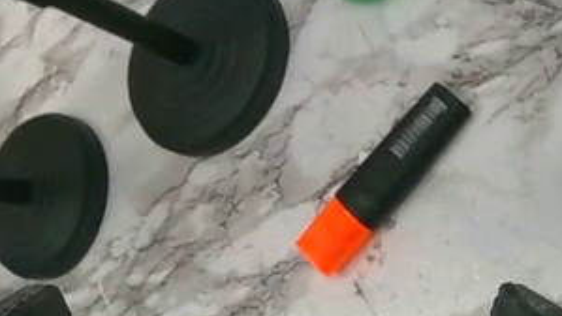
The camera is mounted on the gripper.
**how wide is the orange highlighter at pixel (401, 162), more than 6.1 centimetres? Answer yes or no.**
No

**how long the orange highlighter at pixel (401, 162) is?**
10.6 centimetres

